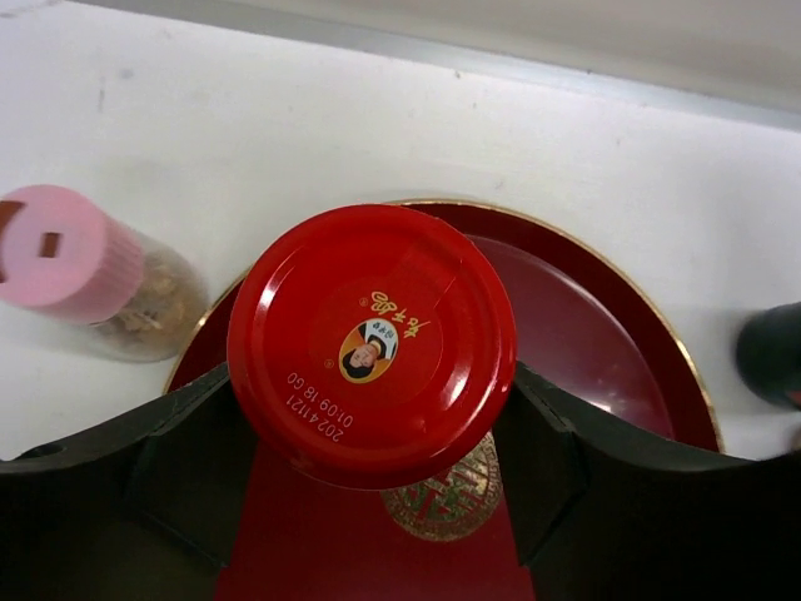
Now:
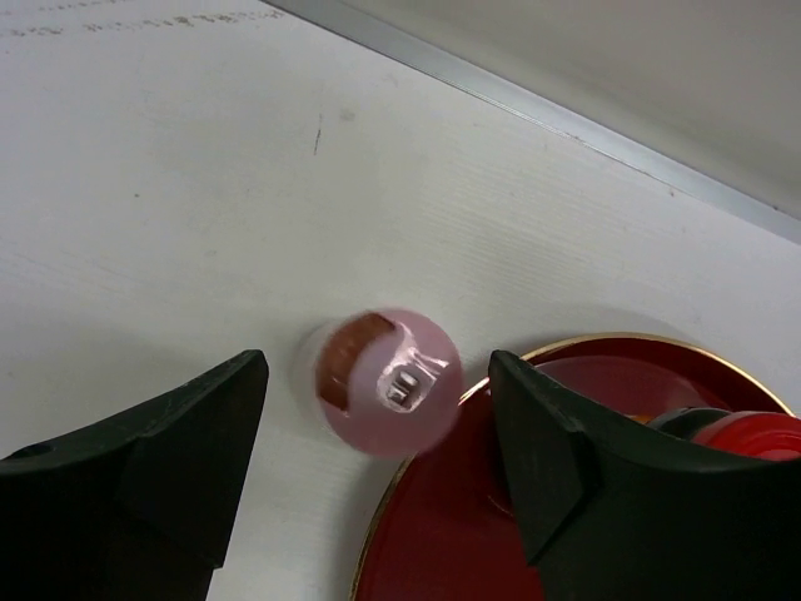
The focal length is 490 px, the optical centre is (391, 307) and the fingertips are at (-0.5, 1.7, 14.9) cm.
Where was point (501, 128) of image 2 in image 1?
[275, 52]
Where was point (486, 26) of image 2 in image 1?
out of view
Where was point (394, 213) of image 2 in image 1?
[176, 147]
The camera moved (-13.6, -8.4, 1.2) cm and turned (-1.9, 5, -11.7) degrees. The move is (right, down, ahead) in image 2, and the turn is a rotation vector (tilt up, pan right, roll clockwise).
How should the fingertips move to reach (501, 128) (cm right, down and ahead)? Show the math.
Match in image 1: (275, 52)
Lens distortion: small
Without the rotation = (275, 52) rotated by (1.9, -5, 11.7) degrees = (285, 2)
Shift in x = 285 - 501 = -216 px
Pixels from centre = 285 - 391 = -106 px
Depth = (focal length × move right - pixels from centre × move ahead) / shift = (490 × (-13.6) - (-106) × 1.2) / (-216) = (-6664 - (-127.2)) / (-216) = -6536.8 / (-216) = 30.3 cm
Right of the camera = (x - centre x) × depth / focal length = (501 - 391) × 30.3 / 490 = 6.8 cm
Down from the camera = (y - centre y) × depth / focal length = (128 - 307) × 30.3 / 490 = -11.1 cm
From the fingertips = (right, down, depth) - fingertips = (6.8, -11.1, 30.3) - (-0.5, 1.7, 14.9) = (7.3, -12.8, 15.4) cm
If I closed now, would that point be between the fingertips? no
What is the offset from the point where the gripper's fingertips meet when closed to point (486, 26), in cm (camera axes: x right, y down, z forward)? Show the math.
Match in image 1: out of view, so can't triangulate
Depth by eye ≈ 29.7 cm
Right of the camera ≈ 5.8 cm
Down from the camera ≈ -17.2 cm
From the fingertips = (right, down, depth) - fingertips = (5.8, -17.2, 29.7) - (-0.5, 1.7, 14.9) = (6.3, -18.9, 14.8) cm
If I closed now, would that point be between the fingertips? no
